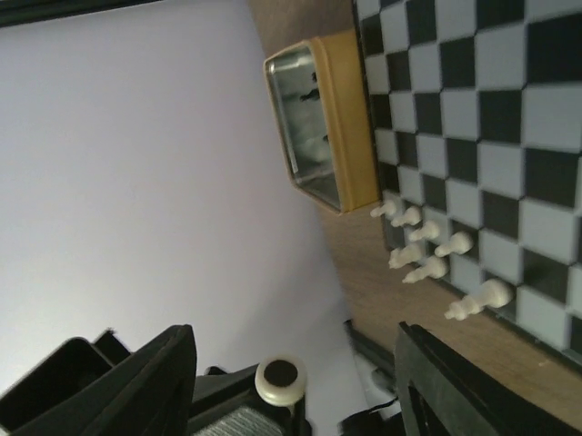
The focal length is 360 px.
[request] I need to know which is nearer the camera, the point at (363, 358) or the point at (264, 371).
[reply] The point at (264, 371).
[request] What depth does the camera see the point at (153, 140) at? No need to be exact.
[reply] Approximately 656 mm.
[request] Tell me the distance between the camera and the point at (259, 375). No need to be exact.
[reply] Approximately 106 mm.
